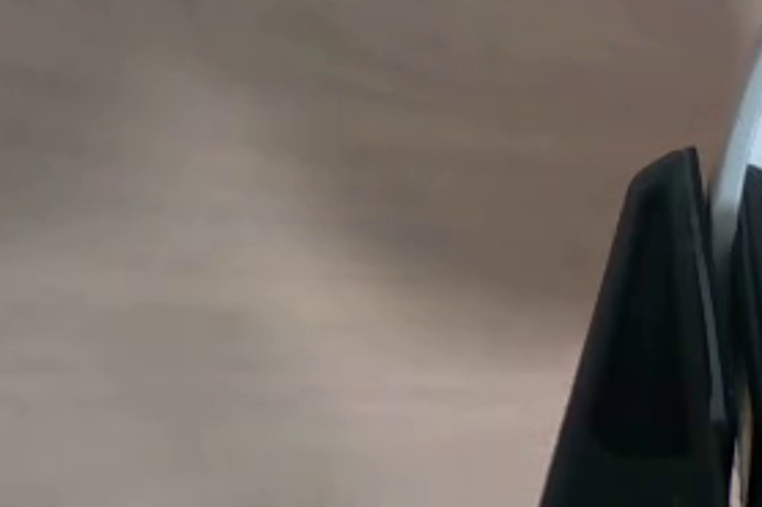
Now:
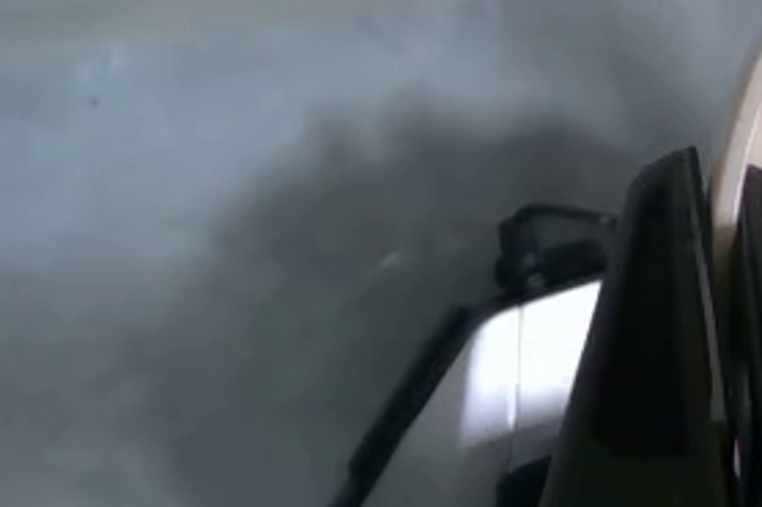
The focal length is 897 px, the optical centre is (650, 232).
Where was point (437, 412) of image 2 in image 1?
out of view
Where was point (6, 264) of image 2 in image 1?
out of view
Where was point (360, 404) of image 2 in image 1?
out of view
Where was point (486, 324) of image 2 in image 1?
out of view
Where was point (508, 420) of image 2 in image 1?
out of view
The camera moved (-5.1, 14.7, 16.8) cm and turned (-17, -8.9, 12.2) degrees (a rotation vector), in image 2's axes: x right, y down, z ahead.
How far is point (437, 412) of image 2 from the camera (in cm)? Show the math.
Same point in image 1: out of view, so can't triangulate
Depth ~ 53.0 cm
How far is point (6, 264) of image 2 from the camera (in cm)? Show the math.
Same point in image 1: out of view, so can't triangulate
Depth ~ 61.9 cm
